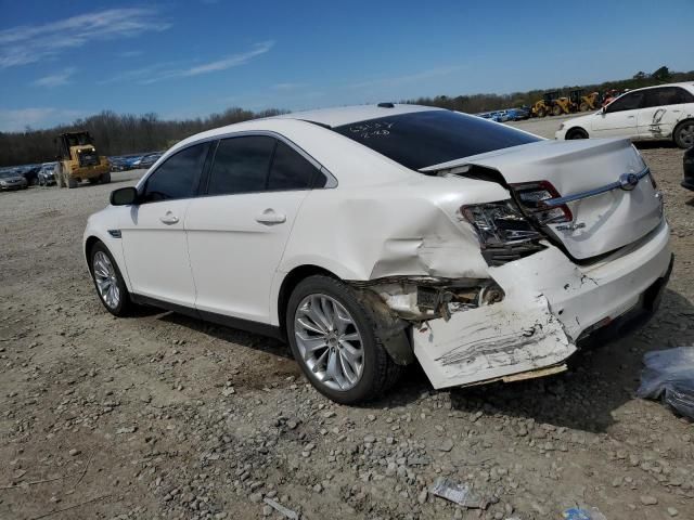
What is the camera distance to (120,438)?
343 cm

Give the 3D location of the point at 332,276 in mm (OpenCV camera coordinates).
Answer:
(-80, 92, 3213)

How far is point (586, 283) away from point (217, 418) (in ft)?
7.24

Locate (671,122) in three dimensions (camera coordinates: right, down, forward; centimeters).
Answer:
(710, -300, 1281)

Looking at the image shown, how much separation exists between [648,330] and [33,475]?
3.82 meters

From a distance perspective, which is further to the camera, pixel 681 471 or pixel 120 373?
pixel 120 373

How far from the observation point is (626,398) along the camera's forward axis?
312 cm

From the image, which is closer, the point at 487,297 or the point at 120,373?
the point at 487,297

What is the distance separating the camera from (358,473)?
9.18ft

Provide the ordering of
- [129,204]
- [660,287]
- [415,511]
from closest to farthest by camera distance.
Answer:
[415,511] → [660,287] → [129,204]

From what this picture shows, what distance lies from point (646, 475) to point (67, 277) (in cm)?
725

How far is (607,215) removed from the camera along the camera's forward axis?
9.64ft

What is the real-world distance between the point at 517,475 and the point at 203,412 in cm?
193

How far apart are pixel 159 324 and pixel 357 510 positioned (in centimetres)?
339

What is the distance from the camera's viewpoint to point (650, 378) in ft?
10.4

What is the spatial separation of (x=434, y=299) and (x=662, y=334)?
1907 millimetres

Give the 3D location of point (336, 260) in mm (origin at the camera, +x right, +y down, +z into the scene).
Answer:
(-55, 3, 3105)

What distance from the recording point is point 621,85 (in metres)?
67.6

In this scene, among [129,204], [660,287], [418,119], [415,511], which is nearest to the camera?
[415,511]

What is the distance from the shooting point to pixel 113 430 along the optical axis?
353cm

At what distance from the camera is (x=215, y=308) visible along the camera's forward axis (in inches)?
162

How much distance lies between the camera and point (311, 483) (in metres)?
2.77

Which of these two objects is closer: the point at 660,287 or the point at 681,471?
the point at 681,471
